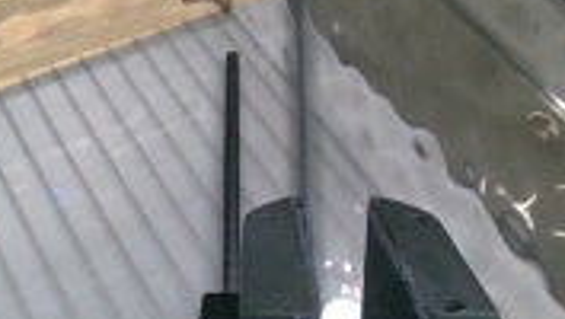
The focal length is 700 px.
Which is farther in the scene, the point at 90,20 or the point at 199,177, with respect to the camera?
the point at 90,20

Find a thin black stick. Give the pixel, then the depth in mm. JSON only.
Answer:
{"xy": [231, 173], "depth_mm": 216}

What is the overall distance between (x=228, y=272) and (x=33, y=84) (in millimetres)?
96

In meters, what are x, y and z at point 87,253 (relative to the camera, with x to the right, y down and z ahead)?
(-0.056, 0.027, 0.196)

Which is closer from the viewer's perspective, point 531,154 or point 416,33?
point 531,154

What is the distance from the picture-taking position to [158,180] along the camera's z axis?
0.214 m

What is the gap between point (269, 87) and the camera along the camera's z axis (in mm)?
241

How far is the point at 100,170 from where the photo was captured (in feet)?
0.701

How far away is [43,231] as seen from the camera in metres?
0.199

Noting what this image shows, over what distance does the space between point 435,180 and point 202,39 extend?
105 millimetres

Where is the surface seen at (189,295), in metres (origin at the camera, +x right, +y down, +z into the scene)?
(-0.026, 0.038, 0.191)

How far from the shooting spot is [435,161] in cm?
19.0

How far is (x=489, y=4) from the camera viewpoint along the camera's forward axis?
18.7cm

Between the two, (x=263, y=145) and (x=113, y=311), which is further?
(x=263, y=145)

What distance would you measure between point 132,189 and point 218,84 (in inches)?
2.04

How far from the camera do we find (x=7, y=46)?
0.745 feet

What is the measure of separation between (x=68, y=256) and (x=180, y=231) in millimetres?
33

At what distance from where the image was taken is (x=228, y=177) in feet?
0.708
